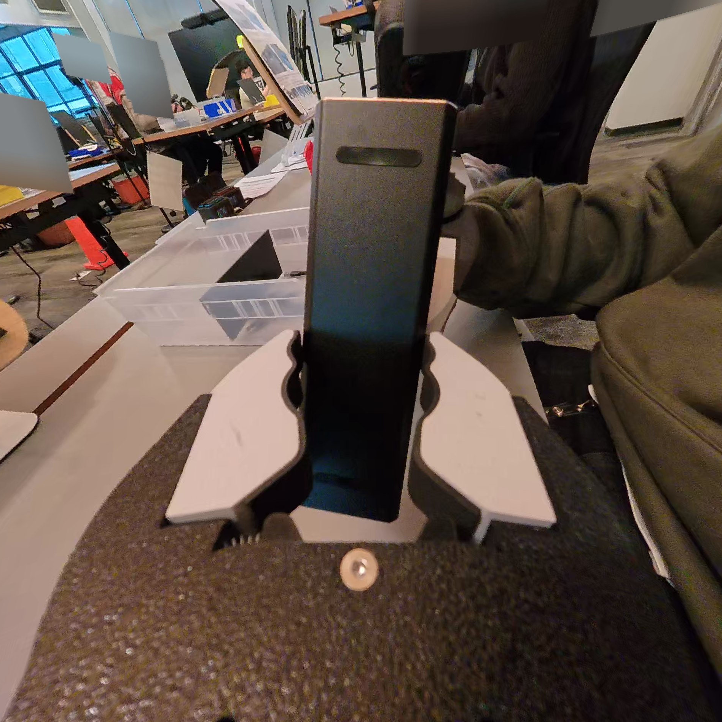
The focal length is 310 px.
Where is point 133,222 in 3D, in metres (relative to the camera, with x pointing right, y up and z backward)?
(-2.869, 1.743, -3.860)

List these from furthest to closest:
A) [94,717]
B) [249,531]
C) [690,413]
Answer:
[690,413] > [249,531] > [94,717]

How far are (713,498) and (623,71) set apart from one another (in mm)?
1064

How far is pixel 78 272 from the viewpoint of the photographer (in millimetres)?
2863

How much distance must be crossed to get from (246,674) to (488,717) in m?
0.030

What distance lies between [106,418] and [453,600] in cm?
44.9

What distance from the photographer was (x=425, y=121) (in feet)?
0.327

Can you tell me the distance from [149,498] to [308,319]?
78 millimetres

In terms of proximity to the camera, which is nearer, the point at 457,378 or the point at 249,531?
the point at 249,531

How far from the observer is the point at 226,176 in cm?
458.9

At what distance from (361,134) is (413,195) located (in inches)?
1.04

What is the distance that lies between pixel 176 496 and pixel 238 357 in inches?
14.19

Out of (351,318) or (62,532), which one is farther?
(62,532)

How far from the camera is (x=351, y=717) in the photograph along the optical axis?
0.036m

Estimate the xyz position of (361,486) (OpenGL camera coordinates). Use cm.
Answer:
(0.0, -5.5, -13.5)

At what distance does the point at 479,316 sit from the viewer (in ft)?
1.206

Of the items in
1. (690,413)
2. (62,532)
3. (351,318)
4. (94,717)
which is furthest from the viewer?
(62,532)

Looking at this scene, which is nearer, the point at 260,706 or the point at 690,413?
the point at 260,706

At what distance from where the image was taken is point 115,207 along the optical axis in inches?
170.79

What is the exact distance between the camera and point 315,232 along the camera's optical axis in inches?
4.47

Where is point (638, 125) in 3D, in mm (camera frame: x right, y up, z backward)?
(2733, 2313, -2991)

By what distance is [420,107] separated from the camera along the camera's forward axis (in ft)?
0.324

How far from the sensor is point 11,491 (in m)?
0.312
